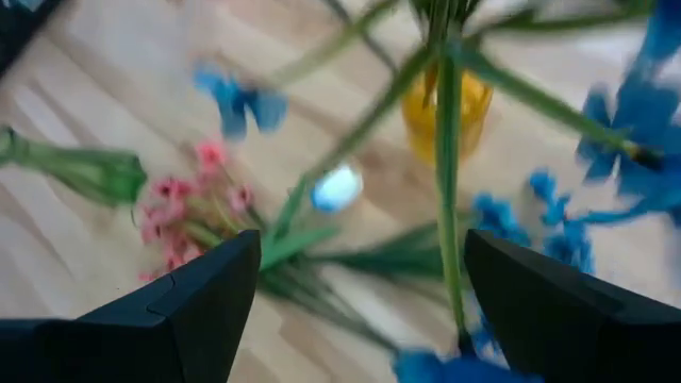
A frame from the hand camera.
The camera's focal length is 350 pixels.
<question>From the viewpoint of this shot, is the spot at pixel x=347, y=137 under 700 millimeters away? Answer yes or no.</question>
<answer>Yes.</answer>
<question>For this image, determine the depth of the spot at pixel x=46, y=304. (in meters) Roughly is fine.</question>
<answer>Roughly 0.41 meters.</answer>
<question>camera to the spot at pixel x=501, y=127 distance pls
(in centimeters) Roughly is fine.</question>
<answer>Roughly 31 centimeters.</answer>
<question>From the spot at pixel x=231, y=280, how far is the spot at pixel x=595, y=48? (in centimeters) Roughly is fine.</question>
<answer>Roughly 37 centimeters.</answer>
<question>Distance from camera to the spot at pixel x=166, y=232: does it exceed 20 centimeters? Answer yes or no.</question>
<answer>Yes.</answer>
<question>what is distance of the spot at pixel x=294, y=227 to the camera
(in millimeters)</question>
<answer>Roughly 342 millimeters.</answer>
